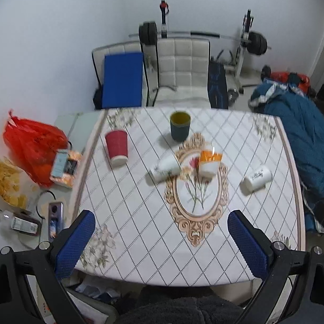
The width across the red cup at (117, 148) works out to 7.4 cm.
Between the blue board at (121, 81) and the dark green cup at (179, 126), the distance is 77.1 cm.
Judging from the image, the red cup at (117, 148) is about 13.3 cm long.
